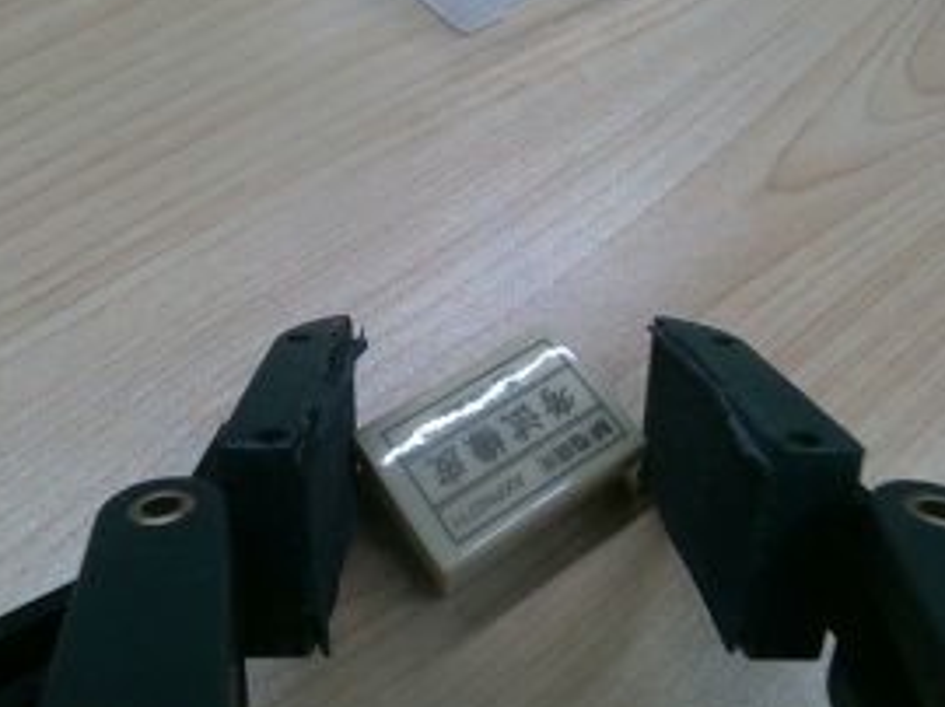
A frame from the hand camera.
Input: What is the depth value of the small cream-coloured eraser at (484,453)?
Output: 97mm
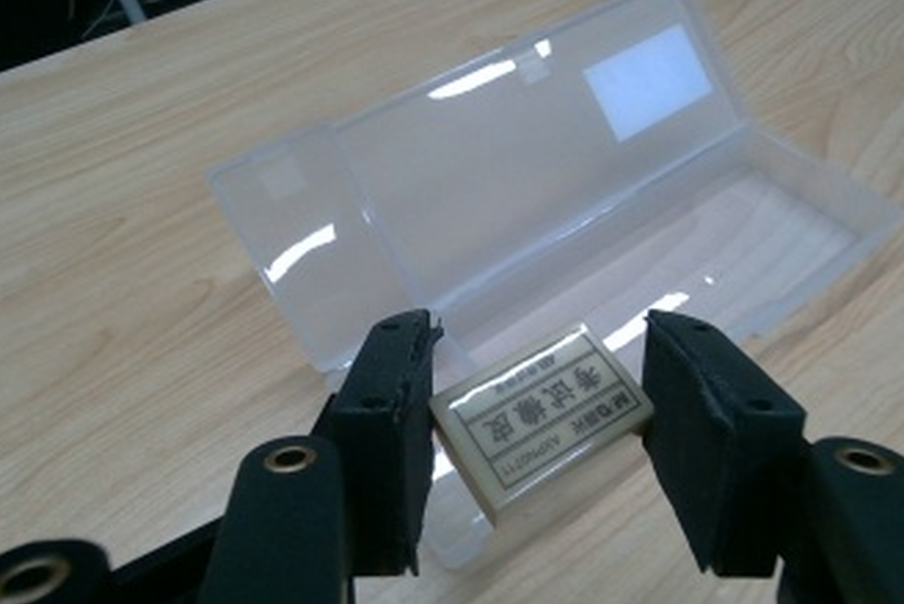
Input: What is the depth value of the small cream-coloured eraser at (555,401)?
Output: 92mm
